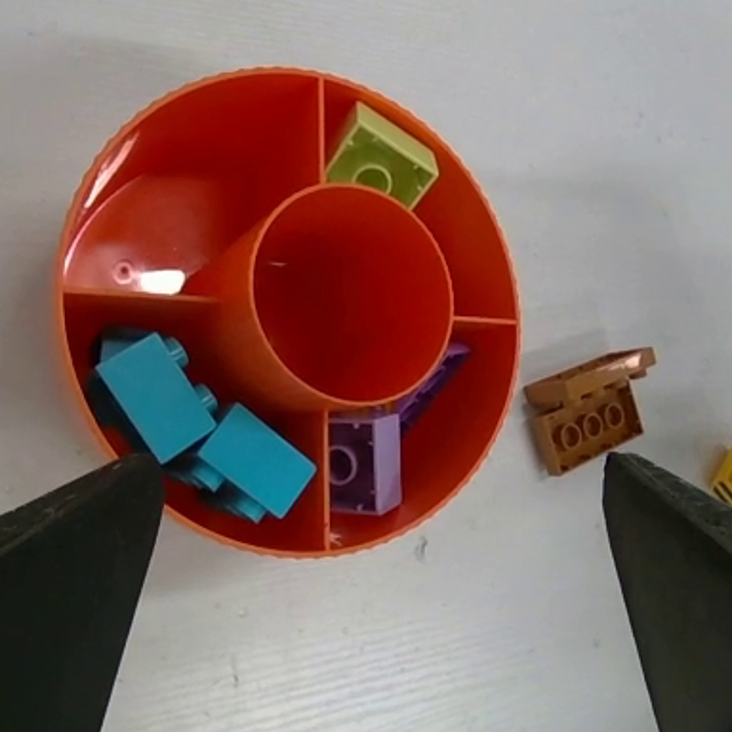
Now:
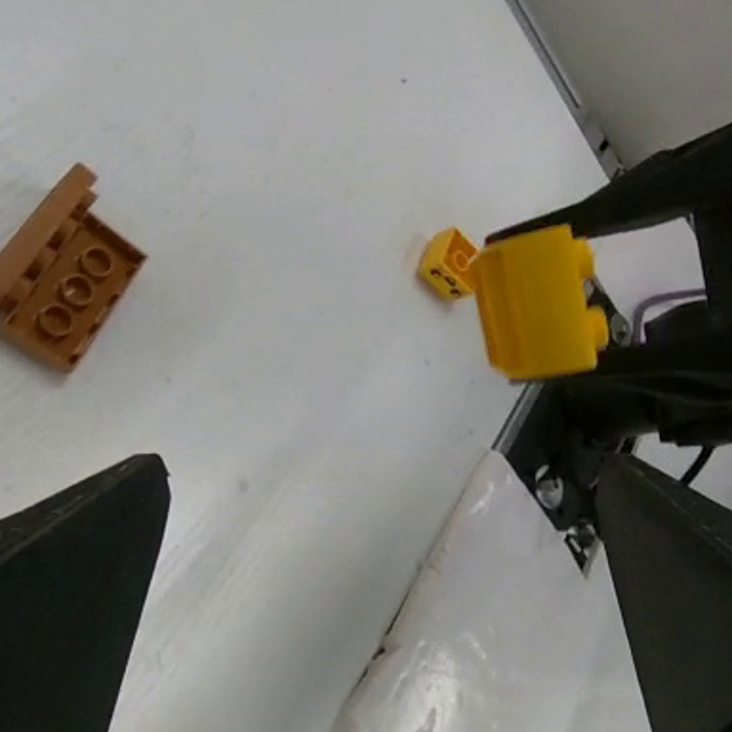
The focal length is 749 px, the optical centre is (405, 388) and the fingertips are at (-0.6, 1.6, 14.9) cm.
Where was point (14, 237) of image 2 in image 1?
[582, 366]
